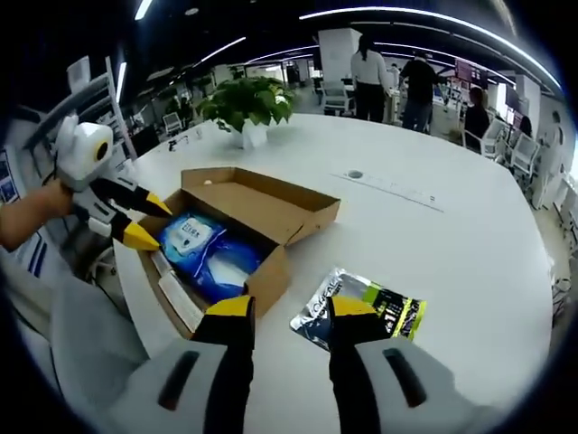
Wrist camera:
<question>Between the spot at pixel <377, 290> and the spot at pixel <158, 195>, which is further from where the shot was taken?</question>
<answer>the spot at pixel <158, 195></answer>
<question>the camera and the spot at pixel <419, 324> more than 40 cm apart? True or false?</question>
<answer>false</answer>
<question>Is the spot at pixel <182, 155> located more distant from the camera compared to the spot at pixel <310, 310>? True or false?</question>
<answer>true</answer>
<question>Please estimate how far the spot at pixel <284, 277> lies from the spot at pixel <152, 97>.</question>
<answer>about 692.8 cm</answer>
